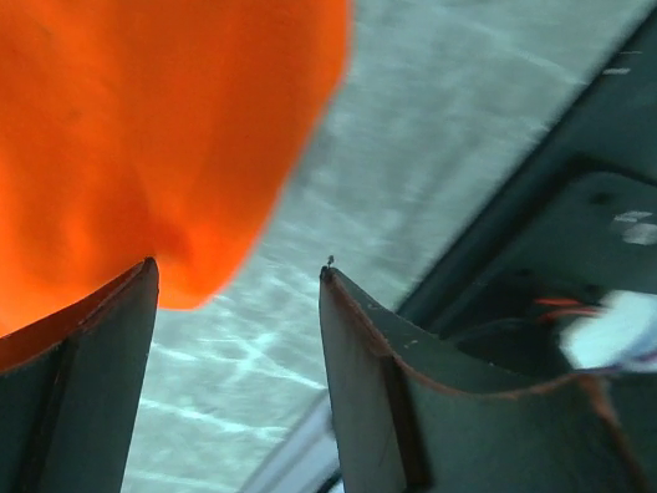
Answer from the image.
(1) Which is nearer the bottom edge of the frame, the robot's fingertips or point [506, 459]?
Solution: Point [506, 459]
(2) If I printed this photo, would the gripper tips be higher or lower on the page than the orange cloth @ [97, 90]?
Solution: Lower
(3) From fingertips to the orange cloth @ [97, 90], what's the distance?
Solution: About 67 mm
